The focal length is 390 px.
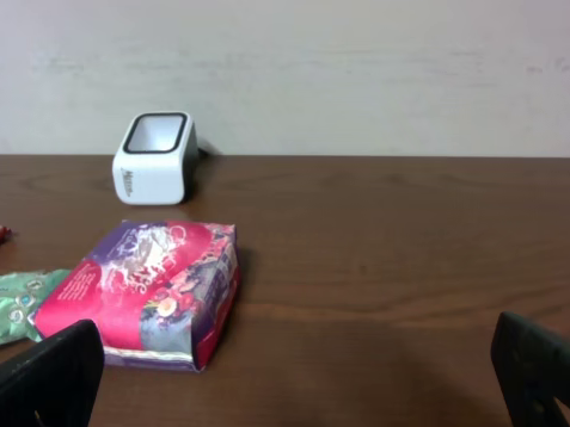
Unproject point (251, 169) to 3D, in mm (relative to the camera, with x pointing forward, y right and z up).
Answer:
(574, -49, 64)

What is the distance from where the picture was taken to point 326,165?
57.5 cm

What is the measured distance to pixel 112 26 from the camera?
542 mm

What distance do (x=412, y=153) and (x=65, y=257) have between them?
1.584 ft

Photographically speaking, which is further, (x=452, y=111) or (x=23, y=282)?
(x=452, y=111)

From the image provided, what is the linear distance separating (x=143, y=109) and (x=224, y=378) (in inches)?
18.16

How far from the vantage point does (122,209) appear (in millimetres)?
489

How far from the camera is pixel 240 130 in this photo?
601mm

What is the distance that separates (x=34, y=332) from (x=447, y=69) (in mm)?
548

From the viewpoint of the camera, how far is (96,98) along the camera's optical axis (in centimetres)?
60.0

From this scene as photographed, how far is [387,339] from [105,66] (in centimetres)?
54.0

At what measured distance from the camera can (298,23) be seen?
20.16 inches

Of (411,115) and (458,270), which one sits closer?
(458,270)

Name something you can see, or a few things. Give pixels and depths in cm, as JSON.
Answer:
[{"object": "scanner", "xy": [153, 156], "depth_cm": 46.8}, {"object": "purple-pink packet", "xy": [145, 291], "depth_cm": 27.4}]

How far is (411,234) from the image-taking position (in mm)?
415

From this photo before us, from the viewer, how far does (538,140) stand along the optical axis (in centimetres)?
55.5

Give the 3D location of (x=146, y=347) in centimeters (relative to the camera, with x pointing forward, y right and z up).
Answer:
(26.1, -9.3, -9.0)

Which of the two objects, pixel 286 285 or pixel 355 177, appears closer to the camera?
pixel 286 285
